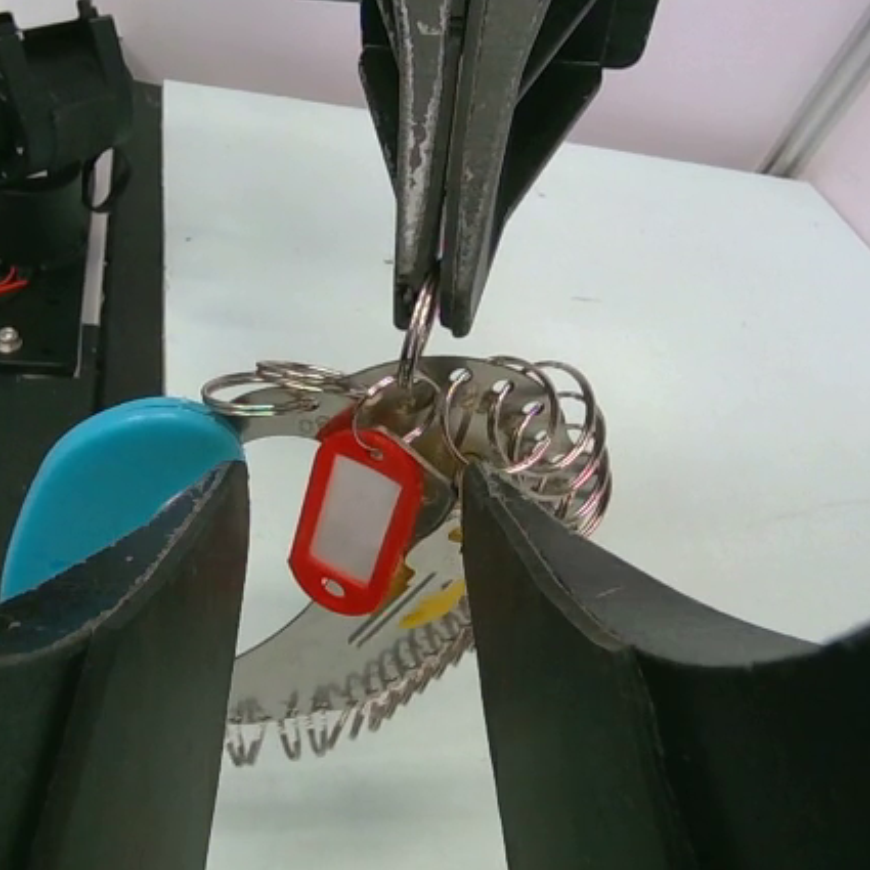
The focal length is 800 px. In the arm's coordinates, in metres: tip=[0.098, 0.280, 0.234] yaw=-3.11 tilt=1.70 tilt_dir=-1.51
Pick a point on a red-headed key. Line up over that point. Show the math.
Red-headed key: at (355, 516)
Where the gripper would land: (326, 547)
Error right in the image ≈ 0.004 m
Error up in the image ≈ 0.003 m
Image right, in the arm's axes = (cos(yaw), sin(yaw)) = (cos(-3.11), sin(-3.11)) = (-1.000, -0.032)
Image up, in the arm's axes = (-sin(yaw), cos(yaw)) = (0.032, -1.000)
Move = error right × image right + error up × image up = 0.004 × (-1.000, -0.032) + 0.003 × (0.032, -1.000) = (-0.004, -0.003) m
Target = tip + move = (0.098, 0.280) + (-0.004, -0.003) = (0.094, 0.277) m
Distance to move = √((-0.004)² + (-0.003)²) = 0.005 m
Already lined up (within 0.02 m)? 0.005 < 0.02, so yes
